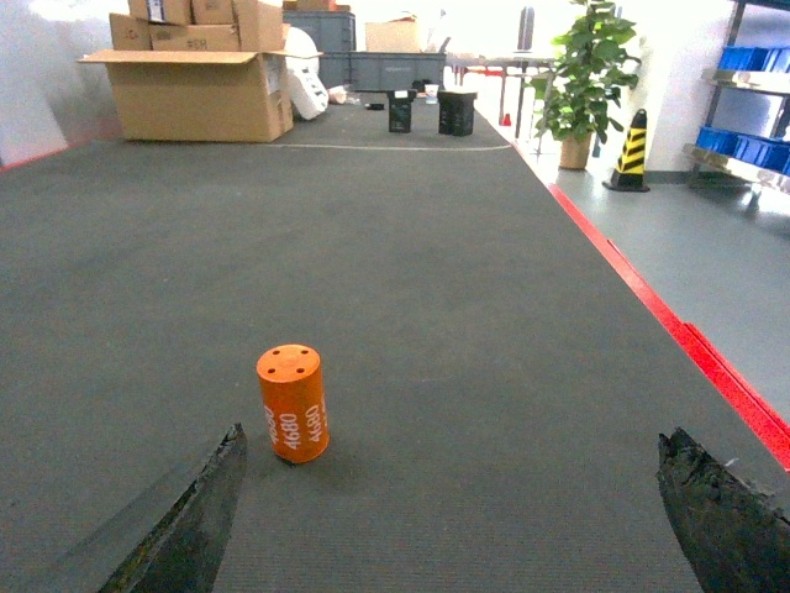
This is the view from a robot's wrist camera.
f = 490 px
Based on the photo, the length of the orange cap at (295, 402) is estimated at 9 cm.
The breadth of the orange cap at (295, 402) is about 4 cm.
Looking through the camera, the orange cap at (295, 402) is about 34 cm away.
